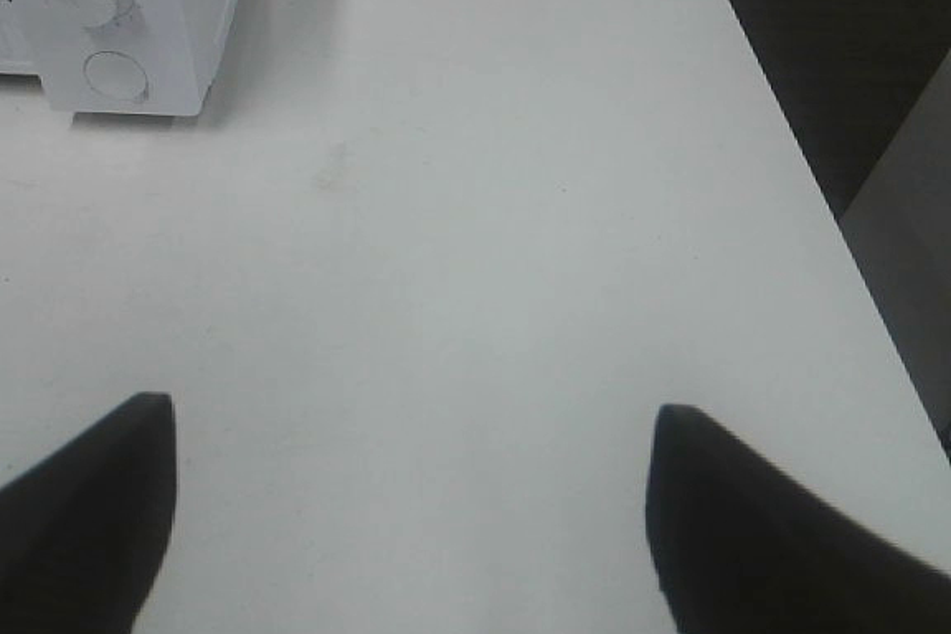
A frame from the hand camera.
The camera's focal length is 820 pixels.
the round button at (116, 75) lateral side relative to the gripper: left
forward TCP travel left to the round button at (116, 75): 402 mm
